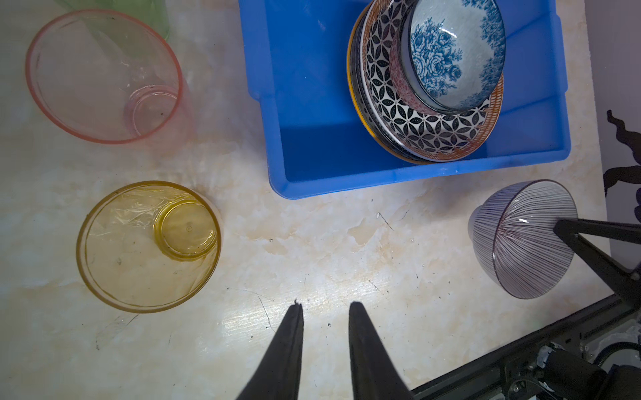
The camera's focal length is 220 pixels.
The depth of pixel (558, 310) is 41.2 cm.
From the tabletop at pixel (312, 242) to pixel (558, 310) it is 48.6 cm.
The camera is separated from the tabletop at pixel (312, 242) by 27.8 cm.
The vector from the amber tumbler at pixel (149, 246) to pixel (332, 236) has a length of 19.6 cm.
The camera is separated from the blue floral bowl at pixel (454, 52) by 26.1 cm.
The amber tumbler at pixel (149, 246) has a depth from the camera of 22.3 cm.
